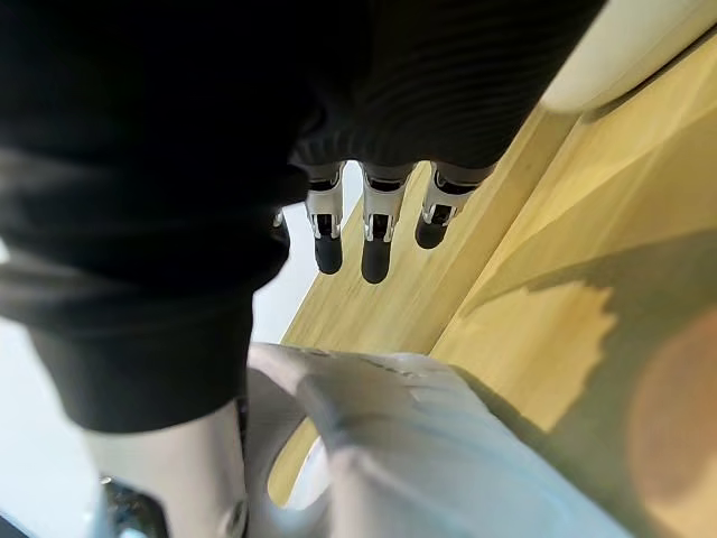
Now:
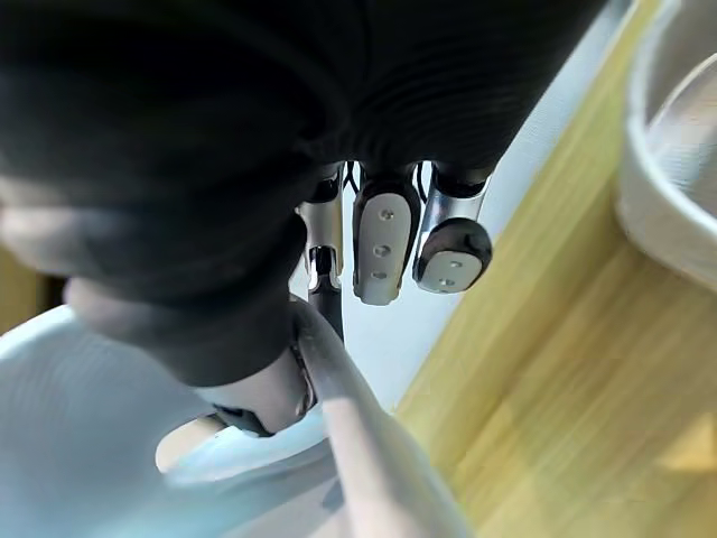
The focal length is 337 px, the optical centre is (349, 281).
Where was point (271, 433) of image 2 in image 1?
on the gripper
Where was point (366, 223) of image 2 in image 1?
moved
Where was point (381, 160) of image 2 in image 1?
on the gripper
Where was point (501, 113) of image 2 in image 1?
on the gripper
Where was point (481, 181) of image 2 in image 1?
on the gripper
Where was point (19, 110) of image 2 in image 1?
on the gripper
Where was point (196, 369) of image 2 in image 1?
on the gripper
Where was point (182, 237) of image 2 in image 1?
on the gripper
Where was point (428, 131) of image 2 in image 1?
on the gripper
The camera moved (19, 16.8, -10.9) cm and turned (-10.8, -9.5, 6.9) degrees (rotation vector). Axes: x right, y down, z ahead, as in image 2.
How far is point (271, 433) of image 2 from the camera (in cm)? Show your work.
In image 1: it moves with the camera, so can't triangulate
Estimated depth ≈ 9.2 cm
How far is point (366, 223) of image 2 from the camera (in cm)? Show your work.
In image 1: it moved, so can't triangulate
Estimated depth ≈ 9.7 cm
